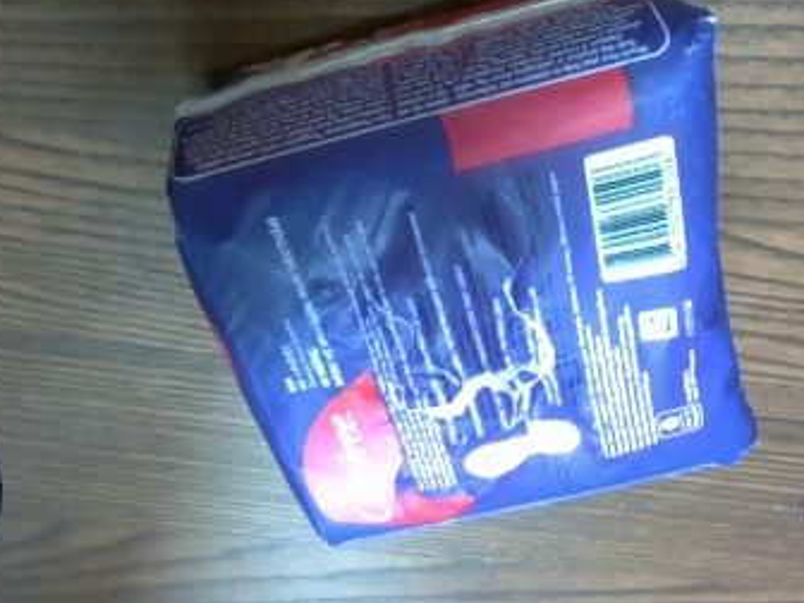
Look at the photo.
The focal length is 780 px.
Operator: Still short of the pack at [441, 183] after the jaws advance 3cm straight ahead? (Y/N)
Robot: Y
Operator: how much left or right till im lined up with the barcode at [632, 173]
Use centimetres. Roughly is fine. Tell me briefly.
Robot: The lateral offset of the barcode at [632, 173] from the gripper fingertips is 5cm right.
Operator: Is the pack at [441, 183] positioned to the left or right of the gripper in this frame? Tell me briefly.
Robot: For alignment with the pack at [441, 183], the direction of travel is right.
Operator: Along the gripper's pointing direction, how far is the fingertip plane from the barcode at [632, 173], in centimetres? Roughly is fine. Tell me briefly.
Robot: Along the tool axis, the barcode at [632, 173] sits beyond the tool tip by 7cm.
